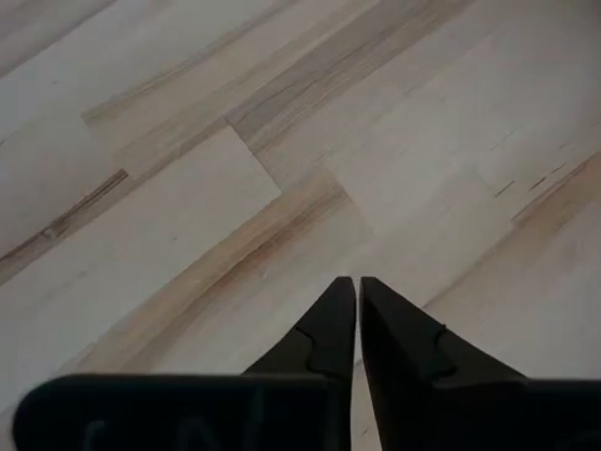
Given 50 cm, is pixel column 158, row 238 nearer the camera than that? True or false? true
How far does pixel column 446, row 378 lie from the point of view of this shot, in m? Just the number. 0.056
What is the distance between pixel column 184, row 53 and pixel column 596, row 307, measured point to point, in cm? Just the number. 27.0
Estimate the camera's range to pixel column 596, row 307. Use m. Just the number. 0.233
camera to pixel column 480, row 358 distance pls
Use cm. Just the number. 6.2
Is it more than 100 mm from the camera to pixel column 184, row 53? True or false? true
